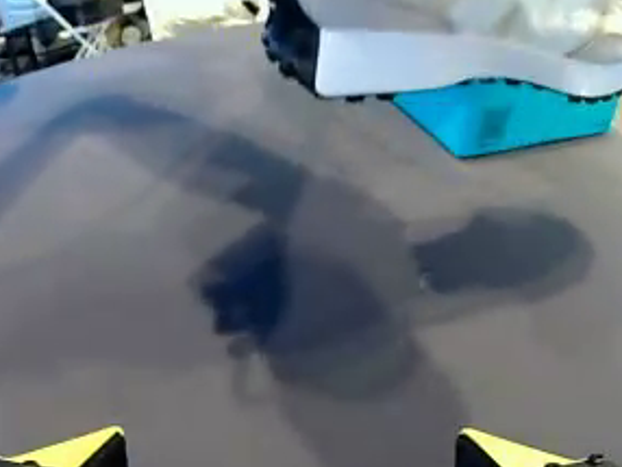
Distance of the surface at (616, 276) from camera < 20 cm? no
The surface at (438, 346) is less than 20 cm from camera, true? no
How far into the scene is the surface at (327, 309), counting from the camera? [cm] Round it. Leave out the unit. 33
